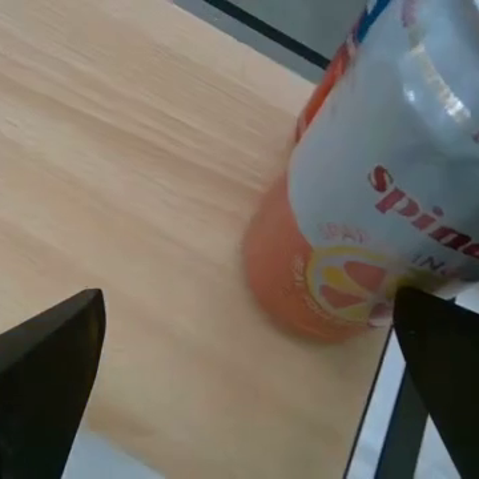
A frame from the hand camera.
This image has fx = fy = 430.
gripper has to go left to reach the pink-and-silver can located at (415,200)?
no

